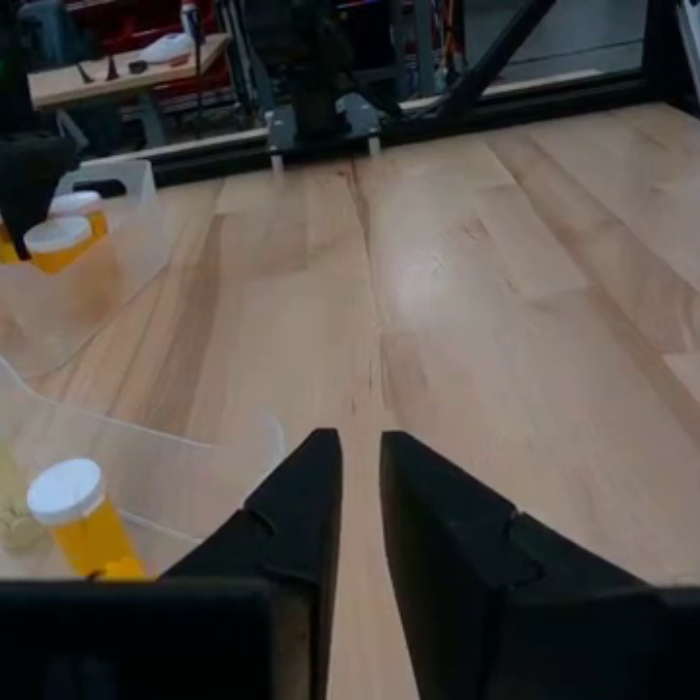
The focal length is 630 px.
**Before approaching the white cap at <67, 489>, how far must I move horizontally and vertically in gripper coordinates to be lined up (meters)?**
Left by 0.096 meters, down by 0.063 meters

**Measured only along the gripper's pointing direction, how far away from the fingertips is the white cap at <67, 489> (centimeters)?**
9.4 centimeters

